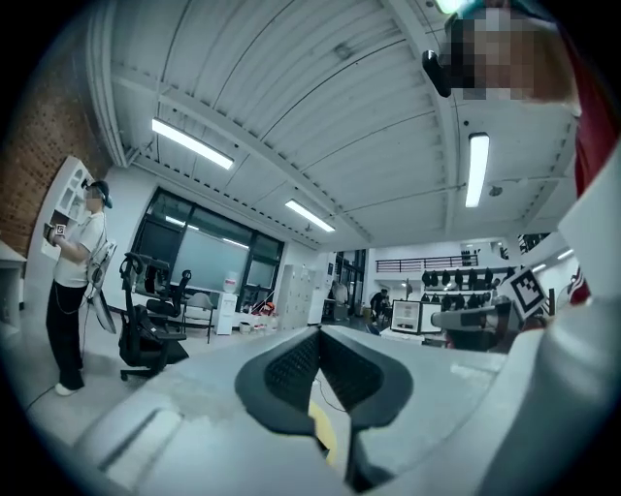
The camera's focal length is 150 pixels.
> What distance is the spot at (303, 170) from the camera at in meters?
~2.00 m
> Guess how far the spot at (388, 266) is from the lens. In meters, please.
~5.96 m
> Camera distance of the spot at (446, 291) in meters?
~1.96 m
> Depth estimate for the spot at (285, 187), please. In meters, please.
~2.42 m
> What's the 3D distance the spot at (400, 267) to the spot at (446, 291) in meters?
~4.06 m
> Is the spot at (400, 267) in front of the spot at (212, 152), as seen from the camera?
No
> What's the camera depth reading for the spot at (265, 260) in meters?
~3.94 m
